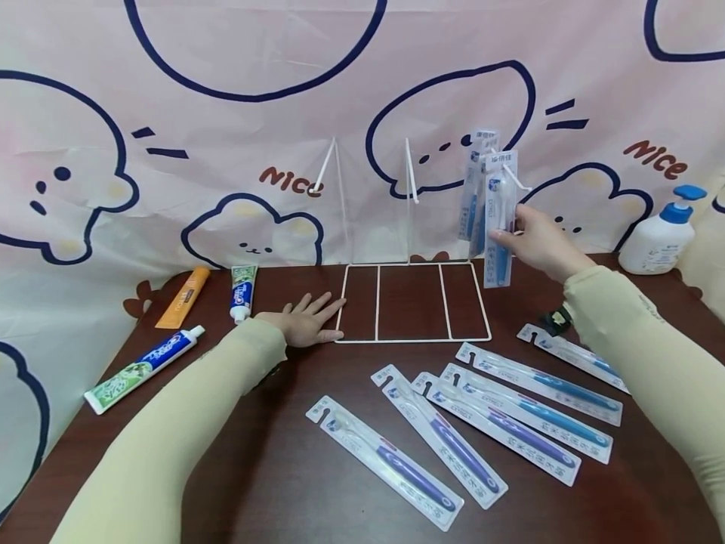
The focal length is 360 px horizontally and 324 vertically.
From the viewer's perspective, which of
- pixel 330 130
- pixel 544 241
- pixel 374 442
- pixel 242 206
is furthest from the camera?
pixel 242 206

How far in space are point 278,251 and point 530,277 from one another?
1.602 feet

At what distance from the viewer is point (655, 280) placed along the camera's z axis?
62.8 cm

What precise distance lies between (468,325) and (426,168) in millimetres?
309

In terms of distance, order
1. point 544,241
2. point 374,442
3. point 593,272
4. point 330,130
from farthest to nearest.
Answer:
1. point 330,130
2. point 374,442
3. point 544,241
4. point 593,272

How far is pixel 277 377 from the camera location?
21.72 inches

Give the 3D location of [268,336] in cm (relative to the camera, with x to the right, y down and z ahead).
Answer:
(-11.9, 9.1, 46.7)

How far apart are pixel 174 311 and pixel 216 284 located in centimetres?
8.8

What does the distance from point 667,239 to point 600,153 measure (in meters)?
0.203

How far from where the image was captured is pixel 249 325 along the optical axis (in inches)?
18.69

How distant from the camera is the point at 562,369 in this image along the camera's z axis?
0.511 m

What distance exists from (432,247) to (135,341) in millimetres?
564

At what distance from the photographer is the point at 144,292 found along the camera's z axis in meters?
0.695

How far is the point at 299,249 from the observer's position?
713 mm

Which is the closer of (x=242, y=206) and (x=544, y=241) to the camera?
(x=544, y=241)

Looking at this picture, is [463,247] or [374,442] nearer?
[374,442]

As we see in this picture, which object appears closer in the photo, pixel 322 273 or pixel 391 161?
pixel 391 161

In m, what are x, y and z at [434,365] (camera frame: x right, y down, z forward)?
(0.109, 0.158, 0.539)

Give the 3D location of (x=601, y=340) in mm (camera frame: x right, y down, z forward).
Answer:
(247, 78, 357)

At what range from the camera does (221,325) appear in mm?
617

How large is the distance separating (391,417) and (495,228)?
32.3 centimetres

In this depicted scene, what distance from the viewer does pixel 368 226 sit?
27.86 inches

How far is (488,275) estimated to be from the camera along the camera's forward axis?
0.537 meters
